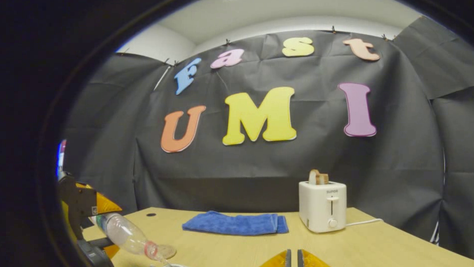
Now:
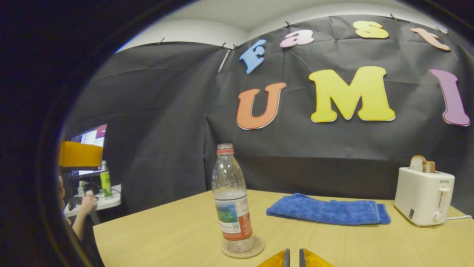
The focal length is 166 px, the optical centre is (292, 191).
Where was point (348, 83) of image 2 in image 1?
[257, 105]
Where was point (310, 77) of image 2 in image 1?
[226, 100]
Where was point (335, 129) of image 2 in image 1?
[243, 150]
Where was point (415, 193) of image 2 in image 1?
[307, 204]
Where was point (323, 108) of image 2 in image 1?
[233, 131]
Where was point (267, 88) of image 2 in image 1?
[189, 110]
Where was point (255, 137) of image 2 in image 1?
[175, 160]
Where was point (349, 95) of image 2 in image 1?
[256, 117]
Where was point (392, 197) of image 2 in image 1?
[298, 209]
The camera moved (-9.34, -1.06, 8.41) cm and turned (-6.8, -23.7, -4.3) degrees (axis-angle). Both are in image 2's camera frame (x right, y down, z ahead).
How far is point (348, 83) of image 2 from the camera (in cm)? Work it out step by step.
Same point in image 1: (257, 105)
Lens distortion: too large to triangulate
Estimated depth ≈ 56.5 cm
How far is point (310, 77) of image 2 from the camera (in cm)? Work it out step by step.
Same point in image 1: (226, 100)
Lens distortion: too large to triangulate
Estimated depth ≈ 63.9 cm
